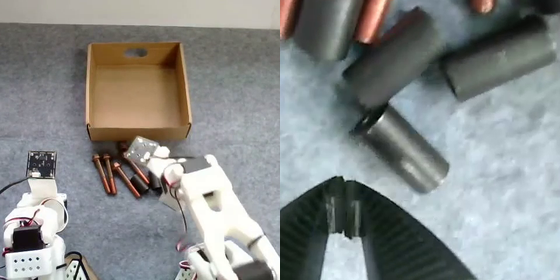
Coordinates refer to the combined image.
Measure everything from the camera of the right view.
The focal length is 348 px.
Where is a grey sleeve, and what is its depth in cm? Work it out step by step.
Location: (406, 145)
Edge pixels: (367, 115), (441, 182)
Size in pixels = sqrt((441 - 367)^2 + (182 - 115)^2) = 100 px
Physical size ≈ 3.6 cm
Distance = focal length * physical size / size in pixels = 348 * 3.6 / 100 = 12.5 cm
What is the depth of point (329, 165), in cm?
13.8
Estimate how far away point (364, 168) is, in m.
0.14
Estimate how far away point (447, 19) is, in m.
0.12
